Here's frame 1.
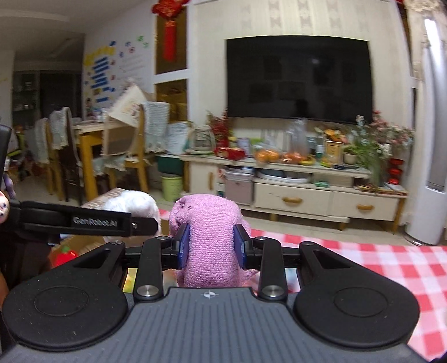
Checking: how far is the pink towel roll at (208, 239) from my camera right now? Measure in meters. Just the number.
0.12
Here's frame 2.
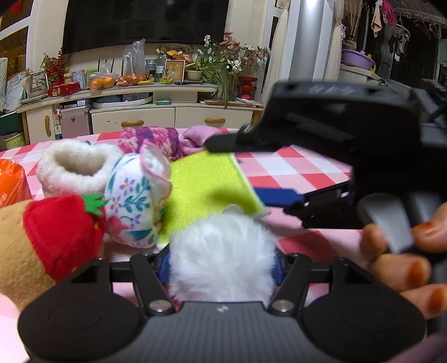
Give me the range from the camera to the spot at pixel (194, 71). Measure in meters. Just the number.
1.21
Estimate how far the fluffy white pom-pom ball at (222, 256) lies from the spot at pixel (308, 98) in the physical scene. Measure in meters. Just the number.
0.09
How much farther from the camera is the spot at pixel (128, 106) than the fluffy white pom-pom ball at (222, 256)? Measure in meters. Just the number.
0.98
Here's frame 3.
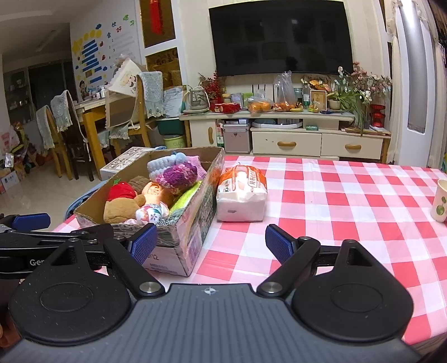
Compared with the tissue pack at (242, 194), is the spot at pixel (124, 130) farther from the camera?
Yes
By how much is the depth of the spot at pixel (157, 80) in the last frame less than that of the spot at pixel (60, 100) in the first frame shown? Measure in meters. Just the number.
1.45
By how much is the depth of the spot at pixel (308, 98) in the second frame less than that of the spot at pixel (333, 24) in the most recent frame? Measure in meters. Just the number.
1.01
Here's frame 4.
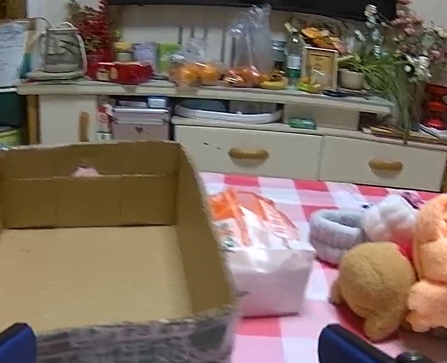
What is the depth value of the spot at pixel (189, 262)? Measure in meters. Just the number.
0.38
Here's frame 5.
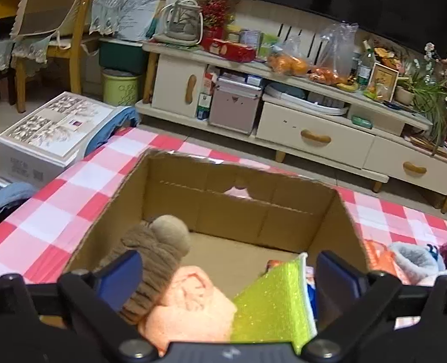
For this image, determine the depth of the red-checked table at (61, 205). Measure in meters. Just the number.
0.37
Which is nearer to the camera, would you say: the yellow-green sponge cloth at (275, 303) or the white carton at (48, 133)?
yellow-green sponge cloth
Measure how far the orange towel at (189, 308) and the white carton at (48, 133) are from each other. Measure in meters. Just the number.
0.45
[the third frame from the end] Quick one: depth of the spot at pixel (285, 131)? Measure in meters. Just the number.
1.45
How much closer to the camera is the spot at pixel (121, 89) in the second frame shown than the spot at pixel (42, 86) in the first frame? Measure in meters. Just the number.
1.75
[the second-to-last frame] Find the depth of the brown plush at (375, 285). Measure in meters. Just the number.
0.34
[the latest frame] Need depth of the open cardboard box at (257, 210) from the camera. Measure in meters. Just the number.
0.35
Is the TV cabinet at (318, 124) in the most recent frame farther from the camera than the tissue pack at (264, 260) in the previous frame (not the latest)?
Yes
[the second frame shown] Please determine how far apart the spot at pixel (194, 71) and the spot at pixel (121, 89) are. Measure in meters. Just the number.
0.50
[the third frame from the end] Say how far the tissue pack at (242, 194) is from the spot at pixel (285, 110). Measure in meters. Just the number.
1.26
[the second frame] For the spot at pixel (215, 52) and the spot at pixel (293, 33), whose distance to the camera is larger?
spot at pixel (215, 52)
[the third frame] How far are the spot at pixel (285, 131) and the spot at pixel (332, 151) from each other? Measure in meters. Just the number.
0.40
